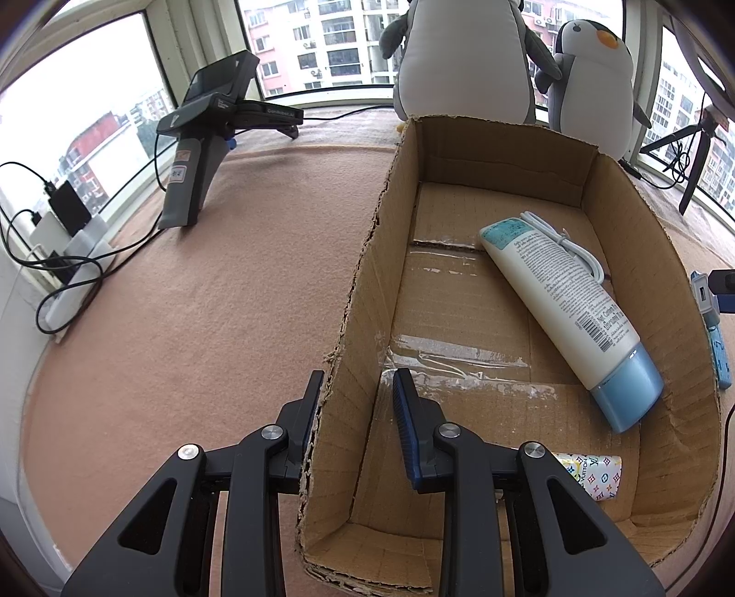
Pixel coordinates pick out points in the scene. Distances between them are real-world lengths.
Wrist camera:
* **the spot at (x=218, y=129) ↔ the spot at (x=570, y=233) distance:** 34 centimeters
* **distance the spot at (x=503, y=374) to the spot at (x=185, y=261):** 25 centimeters
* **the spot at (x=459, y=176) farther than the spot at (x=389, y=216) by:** 8 centimeters
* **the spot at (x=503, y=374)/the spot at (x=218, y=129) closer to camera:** the spot at (x=503, y=374)
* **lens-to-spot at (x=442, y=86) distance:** 23 centimeters
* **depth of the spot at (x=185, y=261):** 21 centimeters
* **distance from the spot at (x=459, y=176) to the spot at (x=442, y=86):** 13 centimeters
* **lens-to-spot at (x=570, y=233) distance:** 17 centimeters
